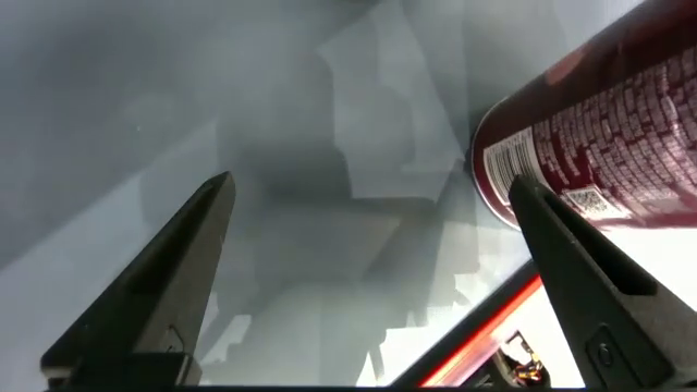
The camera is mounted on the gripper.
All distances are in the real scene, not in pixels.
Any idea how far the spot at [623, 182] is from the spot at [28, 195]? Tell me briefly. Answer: Roughly 225 mm.
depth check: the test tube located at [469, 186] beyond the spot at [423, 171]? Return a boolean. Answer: No test tube in view, so I can't say.
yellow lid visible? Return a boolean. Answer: false
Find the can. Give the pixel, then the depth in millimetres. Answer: [610, 130], 94 mm
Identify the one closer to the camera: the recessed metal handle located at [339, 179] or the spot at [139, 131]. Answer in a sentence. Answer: There isn't a recessed metal handle in this view.
